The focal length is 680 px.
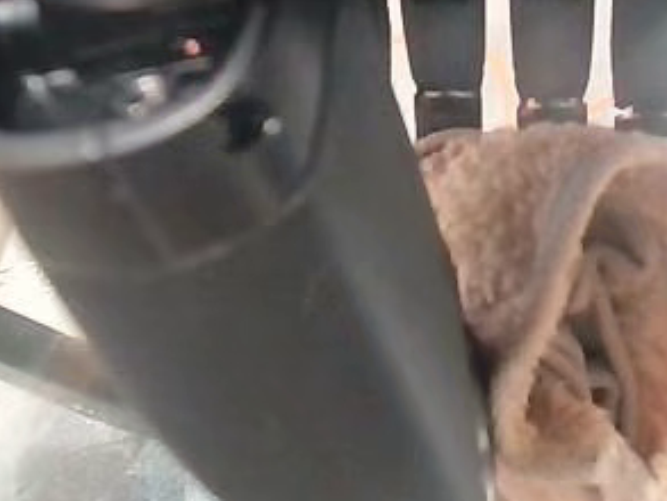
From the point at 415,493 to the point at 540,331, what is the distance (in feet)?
0.076

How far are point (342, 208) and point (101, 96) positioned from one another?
0.021 metres

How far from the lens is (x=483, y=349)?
0.273 ft

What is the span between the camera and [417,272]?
0.228 feet

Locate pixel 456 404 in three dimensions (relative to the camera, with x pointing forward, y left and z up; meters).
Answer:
(0.078, -0.014, -0.017)

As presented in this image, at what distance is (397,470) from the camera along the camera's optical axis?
0.078 metres

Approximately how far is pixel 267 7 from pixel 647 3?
6.2cm

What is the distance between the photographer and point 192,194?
5.6cm

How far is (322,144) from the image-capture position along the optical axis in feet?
0.189

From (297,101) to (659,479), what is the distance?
0.076 meters

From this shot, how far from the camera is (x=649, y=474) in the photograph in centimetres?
9.3

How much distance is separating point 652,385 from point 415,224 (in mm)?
50

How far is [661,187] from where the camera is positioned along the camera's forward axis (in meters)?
0.088

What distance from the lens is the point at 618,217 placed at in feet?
0.302

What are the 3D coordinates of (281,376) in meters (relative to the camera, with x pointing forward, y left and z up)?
(0.069, 0.004, -0.012)

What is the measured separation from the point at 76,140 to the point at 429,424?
0.145ft

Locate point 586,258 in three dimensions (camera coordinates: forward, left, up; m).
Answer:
(0.093, -0.036, -0.001)

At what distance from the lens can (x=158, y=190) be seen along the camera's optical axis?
0.055 m
